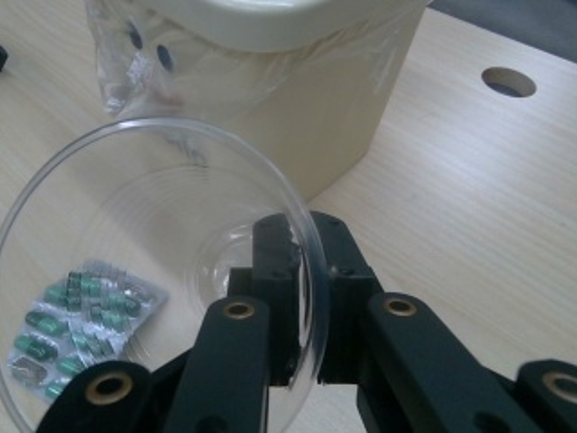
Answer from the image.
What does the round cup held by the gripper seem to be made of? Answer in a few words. clear plastic
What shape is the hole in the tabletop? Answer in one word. round
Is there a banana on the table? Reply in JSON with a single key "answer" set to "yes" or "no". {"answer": "no"}
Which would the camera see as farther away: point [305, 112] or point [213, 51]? Point [305, 112].
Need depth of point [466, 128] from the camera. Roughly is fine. 34 cm.
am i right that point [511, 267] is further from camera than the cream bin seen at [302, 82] Yes.
